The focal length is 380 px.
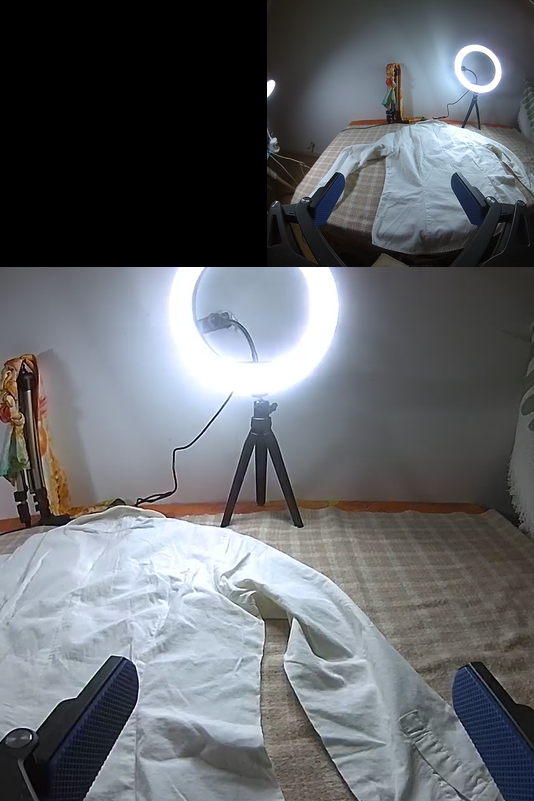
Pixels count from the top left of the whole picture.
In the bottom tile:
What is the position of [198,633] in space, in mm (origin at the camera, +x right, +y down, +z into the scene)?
(-67, 95, 357)

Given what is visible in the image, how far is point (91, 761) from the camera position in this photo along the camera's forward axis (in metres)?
0.07

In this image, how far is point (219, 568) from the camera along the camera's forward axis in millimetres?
460

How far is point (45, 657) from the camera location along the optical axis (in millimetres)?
320

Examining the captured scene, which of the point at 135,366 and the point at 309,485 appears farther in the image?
the point at 309,485

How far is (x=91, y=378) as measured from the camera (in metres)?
0.60

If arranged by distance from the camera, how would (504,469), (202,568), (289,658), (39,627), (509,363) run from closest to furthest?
(289,658)
(39,627)
(202,568)
(509,363)
(504,469)

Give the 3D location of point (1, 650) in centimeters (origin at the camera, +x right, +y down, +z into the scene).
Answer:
(-28.6, 11.9, 32.4)

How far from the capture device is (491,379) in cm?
57.4

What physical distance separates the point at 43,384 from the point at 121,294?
0.22m

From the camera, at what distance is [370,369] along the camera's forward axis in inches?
23.27

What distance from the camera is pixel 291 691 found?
0.980 ft

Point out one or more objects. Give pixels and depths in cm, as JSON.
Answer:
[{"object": "shirt", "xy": [91, 615], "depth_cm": 38.1}]

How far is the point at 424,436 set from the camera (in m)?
0.64

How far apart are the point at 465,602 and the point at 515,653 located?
0.10 m

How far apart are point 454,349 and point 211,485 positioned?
0.50m

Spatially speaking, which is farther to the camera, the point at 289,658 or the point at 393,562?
the point at 393,562

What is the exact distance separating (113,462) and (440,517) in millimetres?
593
